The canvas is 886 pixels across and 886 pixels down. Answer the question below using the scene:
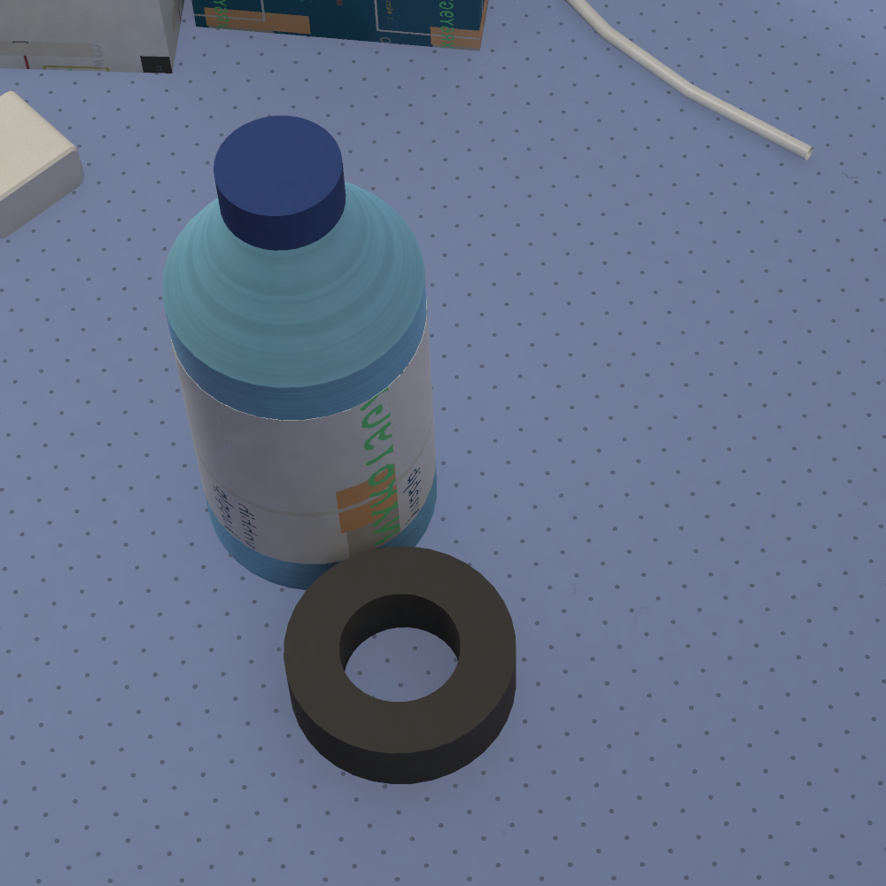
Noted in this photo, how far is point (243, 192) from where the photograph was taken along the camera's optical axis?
54.7cm

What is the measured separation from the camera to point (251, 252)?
56.0 centimetres

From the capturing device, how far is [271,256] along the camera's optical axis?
558 mm

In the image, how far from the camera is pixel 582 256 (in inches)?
28.16

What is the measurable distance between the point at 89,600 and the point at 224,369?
4.44 inches

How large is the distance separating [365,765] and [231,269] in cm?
13.9

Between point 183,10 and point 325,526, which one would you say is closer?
point 325,526

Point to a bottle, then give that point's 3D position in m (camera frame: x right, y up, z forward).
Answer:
(303, 357), at (-0.033, 0.020, 0.568)

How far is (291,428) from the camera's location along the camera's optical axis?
586mm

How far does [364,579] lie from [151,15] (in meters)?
0.208

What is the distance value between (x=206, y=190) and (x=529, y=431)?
0.133 meters

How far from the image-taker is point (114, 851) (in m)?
0.616

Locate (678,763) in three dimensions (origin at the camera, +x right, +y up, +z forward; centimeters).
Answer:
(6.2, -8.4, 62.5)

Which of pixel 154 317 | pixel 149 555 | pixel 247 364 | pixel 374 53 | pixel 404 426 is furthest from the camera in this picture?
pixel 374 53

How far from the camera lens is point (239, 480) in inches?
24.26

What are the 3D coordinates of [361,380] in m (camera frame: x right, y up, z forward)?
(-0.020, 0.015, 0.577)

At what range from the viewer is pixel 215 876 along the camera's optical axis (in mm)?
612

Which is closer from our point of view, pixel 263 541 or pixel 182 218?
pixel 263 541
